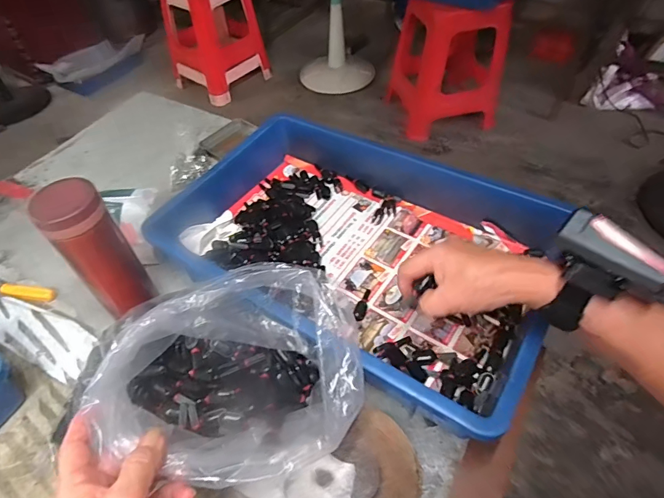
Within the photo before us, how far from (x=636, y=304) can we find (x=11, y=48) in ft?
8.84

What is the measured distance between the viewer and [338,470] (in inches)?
14.76

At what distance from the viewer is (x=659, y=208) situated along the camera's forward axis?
1.45 metres

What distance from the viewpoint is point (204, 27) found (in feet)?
5.89

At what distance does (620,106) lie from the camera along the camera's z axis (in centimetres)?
201.6

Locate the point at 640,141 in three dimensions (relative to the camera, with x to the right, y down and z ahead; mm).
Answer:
(1296, -453, 1865)

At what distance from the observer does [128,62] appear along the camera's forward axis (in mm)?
2240

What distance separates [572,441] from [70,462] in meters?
1.08

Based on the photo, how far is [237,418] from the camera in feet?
1.12

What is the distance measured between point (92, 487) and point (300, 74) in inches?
87.67

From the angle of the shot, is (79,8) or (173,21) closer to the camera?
(173,21)

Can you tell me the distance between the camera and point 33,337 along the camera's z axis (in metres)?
0.47

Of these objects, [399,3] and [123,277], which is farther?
[399,3]

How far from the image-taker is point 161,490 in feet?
0.92

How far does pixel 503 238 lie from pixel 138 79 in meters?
2.19

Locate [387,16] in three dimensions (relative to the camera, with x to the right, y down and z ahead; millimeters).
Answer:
(262, -1133, 2057)

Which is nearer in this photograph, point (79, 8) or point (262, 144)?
point (262, 144)

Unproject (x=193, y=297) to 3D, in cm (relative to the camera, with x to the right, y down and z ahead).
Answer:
(-11.5, 4.1, 33.9)

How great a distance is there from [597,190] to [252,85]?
163.0 centimetres

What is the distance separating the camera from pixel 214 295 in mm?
349

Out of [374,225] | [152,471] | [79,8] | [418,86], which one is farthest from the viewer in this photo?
[79,8]

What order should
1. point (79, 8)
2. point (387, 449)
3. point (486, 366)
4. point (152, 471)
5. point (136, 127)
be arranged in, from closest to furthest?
point (152, 471)
point (387, 449)
point (486, 366)
point (136, 127)
point (79, 8)

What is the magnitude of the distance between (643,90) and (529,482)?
72.81 inches
